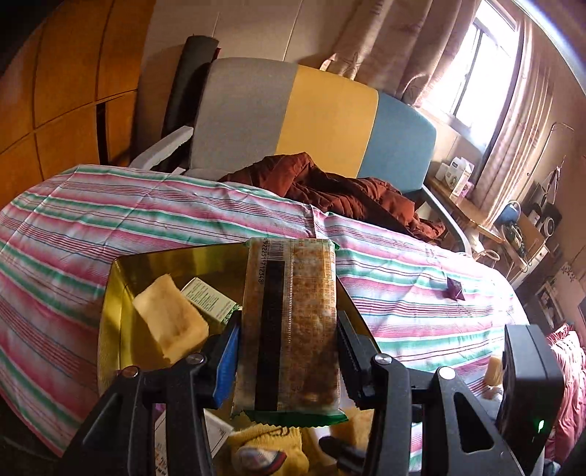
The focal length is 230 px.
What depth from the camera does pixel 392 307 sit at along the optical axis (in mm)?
332

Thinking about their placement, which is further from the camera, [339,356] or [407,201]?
[407,201]

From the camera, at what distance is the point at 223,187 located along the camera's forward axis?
1.492 feet

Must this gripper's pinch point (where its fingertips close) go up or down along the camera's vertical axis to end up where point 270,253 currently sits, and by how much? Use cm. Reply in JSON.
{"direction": "up", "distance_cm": 3.6}

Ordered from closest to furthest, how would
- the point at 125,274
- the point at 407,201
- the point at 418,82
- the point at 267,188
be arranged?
the point at 125,274 → the point at 267,188 → the point at 407,201 → the point at 418,82

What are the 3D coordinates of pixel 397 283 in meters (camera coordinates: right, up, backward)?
(0.204, -0.053, -0.382)

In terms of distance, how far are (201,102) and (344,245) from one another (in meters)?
0.856

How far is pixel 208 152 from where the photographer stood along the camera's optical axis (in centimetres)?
87.0

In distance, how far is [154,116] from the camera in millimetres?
927

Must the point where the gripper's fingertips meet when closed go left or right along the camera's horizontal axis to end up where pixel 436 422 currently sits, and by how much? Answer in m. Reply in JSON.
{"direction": "right", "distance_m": 0.048}

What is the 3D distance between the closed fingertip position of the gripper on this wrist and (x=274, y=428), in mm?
109

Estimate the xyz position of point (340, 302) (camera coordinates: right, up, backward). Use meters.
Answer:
(0.064, -0.058, -0.268)

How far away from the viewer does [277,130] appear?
830 mm

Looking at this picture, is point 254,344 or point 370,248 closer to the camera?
point 254,344

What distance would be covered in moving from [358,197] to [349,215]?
0.201 feet

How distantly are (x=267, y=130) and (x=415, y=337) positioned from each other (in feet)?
2.906

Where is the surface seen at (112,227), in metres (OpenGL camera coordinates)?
(-0.309, 0.050, -0.308)

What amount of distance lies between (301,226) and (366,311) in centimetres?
19.6

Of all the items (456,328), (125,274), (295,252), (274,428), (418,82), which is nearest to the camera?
(295,252)

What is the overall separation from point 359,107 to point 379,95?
135 millimetres

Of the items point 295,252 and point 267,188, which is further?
point 267,188

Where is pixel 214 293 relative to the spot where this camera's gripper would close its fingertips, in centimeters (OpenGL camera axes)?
(-8.3, -0.8, -11.3)

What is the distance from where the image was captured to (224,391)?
71 millimetres

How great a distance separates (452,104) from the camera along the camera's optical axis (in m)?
0.925

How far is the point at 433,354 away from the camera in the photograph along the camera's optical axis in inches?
11.16

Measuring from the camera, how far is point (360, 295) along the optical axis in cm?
33.6

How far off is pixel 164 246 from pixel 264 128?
731 millimetres
